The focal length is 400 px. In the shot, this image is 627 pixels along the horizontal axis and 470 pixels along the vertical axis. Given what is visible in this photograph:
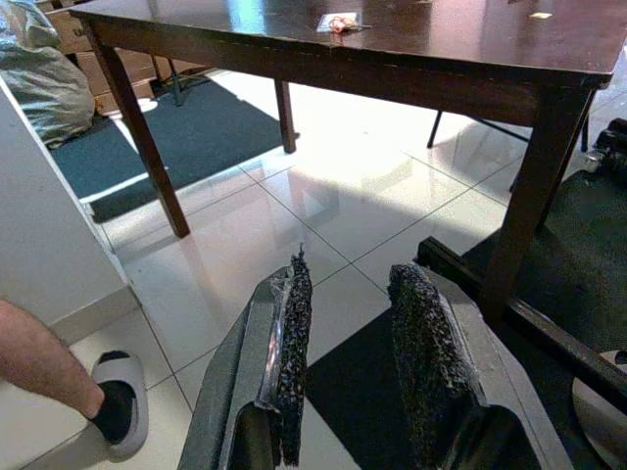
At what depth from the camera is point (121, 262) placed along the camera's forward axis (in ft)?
3.840

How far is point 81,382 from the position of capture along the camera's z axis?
27.24 inches

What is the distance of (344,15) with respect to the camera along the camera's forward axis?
2.047 ft

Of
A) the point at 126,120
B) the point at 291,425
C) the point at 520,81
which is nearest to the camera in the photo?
the point at 291,425

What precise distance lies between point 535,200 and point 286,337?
0.502 metres

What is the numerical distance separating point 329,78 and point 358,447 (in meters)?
0.658

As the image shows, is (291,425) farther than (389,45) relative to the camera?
No

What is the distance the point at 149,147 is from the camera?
103.9 cm

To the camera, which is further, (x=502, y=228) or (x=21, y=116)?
(x=21, y=116)

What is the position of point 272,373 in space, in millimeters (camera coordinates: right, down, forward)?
(-8, 25, 71)

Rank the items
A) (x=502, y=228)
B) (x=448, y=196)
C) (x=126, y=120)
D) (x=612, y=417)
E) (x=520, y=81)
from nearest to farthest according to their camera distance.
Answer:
1. (x=520, y=81)
2. (x=502, y=228)
3. (x=612, y=417)
4. (x=126, y=120)
5. (x=448, y=196)

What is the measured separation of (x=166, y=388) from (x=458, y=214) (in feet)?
2.978

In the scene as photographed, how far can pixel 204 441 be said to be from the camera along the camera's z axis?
6.6cm

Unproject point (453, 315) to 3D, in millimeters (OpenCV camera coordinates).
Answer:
(27, 16, 79)

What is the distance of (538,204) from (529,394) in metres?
0.493

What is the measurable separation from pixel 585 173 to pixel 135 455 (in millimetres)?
1434

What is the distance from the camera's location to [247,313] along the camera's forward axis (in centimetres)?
8.7

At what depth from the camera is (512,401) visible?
0.065 meters

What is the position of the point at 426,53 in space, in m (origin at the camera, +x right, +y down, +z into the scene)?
(0.129, -0.217, 0.470)

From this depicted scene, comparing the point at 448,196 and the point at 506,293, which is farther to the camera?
the point at 448,196

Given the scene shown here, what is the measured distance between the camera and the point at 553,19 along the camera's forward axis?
1.731 feet

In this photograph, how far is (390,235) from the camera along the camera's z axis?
1146 millimetres

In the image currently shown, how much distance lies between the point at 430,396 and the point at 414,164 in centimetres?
136.3
